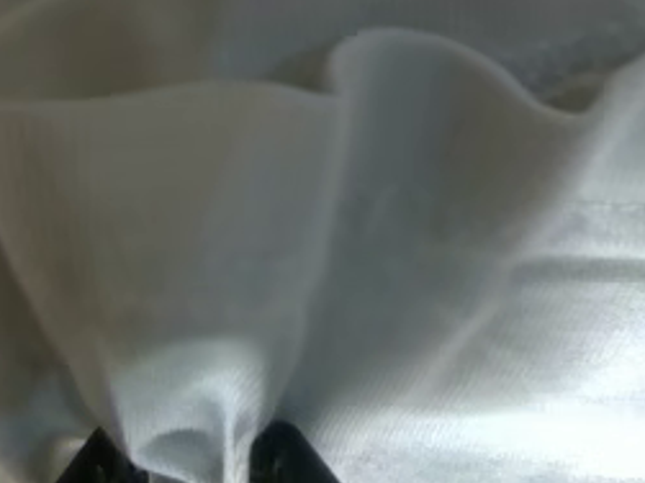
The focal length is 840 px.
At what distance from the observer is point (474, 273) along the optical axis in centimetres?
9.8

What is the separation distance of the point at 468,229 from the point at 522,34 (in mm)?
22

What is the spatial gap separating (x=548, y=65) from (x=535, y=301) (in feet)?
0.091

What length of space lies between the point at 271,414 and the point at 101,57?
47mm

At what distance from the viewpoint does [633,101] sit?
3.61 inches

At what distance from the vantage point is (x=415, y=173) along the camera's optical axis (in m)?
0.094

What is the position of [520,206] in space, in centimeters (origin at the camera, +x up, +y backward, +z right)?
(0.4, -9.5, 2.1)

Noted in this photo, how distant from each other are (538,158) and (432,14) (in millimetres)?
19

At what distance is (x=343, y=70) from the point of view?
0.283 ft

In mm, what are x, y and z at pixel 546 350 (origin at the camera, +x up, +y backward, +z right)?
(-12, -104, 25)

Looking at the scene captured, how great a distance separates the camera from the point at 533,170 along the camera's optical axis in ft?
0.304

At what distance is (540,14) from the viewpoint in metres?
0.088

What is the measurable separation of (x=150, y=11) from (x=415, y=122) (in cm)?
3.1

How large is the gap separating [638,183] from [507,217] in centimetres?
1.5

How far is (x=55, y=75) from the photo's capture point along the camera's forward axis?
8.2 centimetres

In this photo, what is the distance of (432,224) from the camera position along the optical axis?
0.315 feet

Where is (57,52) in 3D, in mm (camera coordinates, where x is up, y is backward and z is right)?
(19, -81, -27)

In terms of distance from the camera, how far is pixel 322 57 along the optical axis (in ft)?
0.282
